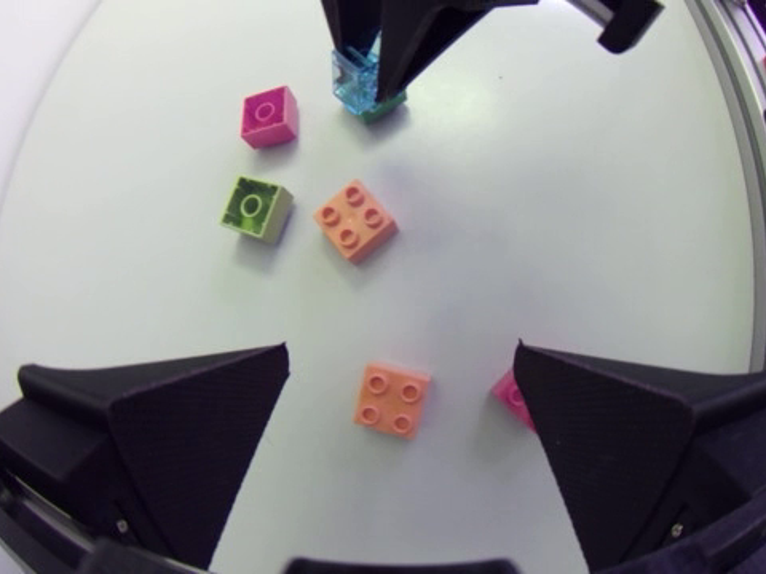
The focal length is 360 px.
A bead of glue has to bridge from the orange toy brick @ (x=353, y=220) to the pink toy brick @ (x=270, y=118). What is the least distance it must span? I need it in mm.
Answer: 56
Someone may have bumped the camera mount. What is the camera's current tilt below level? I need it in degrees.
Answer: 78
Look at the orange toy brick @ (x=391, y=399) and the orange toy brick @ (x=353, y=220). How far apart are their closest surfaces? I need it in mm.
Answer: 49
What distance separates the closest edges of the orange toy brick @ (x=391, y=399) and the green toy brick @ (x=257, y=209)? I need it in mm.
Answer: 85
